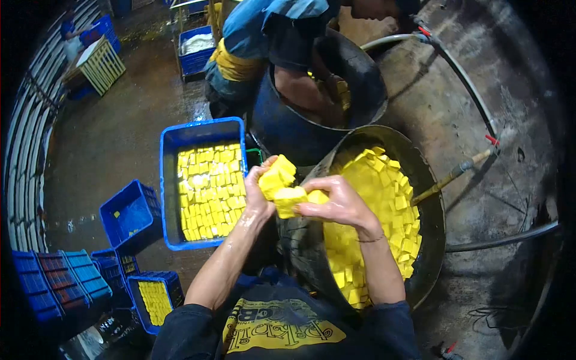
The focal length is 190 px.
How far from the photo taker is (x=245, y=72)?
0.57 m

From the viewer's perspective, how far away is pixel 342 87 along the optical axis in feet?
2.30

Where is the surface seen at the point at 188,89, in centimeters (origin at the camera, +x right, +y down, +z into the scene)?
(-92.7, -86.3, 139.8)

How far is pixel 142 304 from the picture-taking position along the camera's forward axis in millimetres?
812

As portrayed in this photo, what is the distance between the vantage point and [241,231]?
0.34 m

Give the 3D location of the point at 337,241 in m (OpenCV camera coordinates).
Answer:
(0.148, 0.176, 0.518)

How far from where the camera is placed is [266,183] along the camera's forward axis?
1.191ft

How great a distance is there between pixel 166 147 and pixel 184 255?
3.043 ft

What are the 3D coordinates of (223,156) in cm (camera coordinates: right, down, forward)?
(-29.4, -11.4, 80.8)

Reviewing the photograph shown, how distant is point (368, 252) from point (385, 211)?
0.39 m

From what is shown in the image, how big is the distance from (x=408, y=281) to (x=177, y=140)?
1.14m

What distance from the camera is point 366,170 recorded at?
2.015ft

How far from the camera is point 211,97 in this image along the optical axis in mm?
702

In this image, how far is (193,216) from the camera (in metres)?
0.72

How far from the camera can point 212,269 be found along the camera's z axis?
11.45 inches

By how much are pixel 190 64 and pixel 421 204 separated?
78.79 inches

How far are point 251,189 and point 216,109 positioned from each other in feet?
1.94
